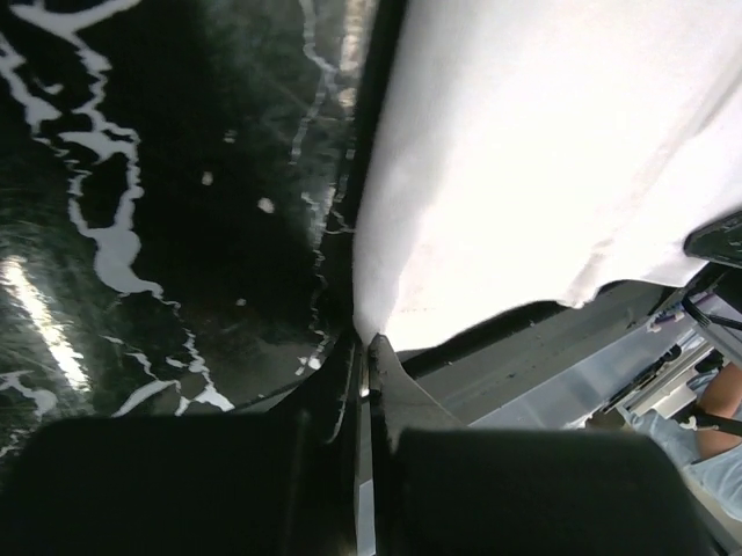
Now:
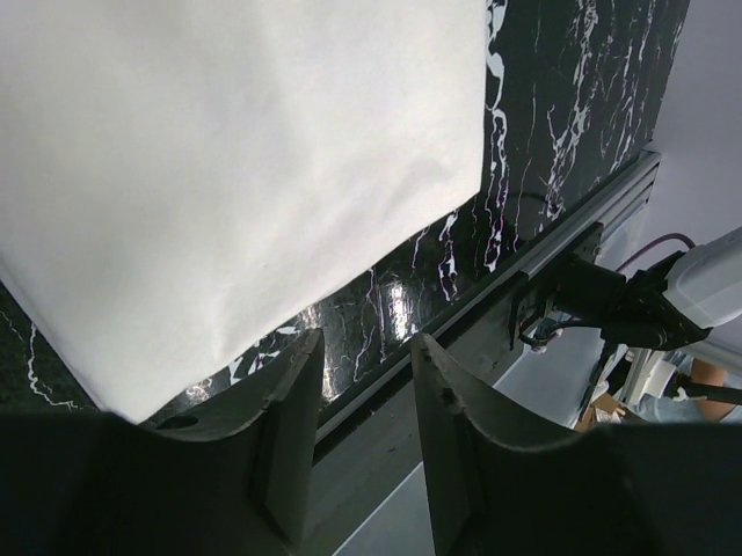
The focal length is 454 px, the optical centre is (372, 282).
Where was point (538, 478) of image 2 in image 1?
on the gripper
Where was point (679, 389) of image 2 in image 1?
[691, 417]
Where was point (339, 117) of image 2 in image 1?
out of view
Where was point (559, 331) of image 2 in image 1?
[678, 315]
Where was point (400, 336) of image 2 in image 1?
hidden
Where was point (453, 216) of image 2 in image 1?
out of view
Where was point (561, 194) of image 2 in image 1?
out of view
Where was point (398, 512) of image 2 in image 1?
hidden
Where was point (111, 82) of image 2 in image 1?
out of view
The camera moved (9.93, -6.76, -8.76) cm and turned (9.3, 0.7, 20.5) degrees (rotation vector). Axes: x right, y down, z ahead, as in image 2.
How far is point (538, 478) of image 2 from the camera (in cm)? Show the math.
Match in image 1: it moves with the camera, so can't triangulate
Estimated depth ≈ 4.7 cm
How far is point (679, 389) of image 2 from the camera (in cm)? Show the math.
Match in image 1: (691, 417)
Lens distortion: small
With the camera's turn undone = (691, 417) rotated by (-9.3, -0.7, -20.5) degrees = (737, 371)
Disparity in x = 737 - 679 = 58 px
Pixels from centre = 737 - 372 = 365 px
Depth = (focal length · move right - pixels from centre · move ahead) / disparity = (454 · 9.93 - 365 · (-8.76)) / 58 = (4508.22 - (-3197.4)) / 58 = 7705.62 / 58 = 132.9 cm
